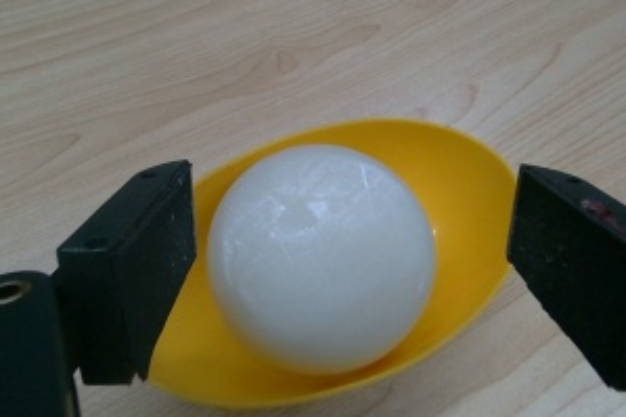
* **breadth of the white ball at pixel (x=321, y=260):** 6.1 cm.
* **distant one of the shallow yellow bowl at pixel (x=465, y=170), the white ball at pixel (x=321, y=260):** The shallow yellow bowl.
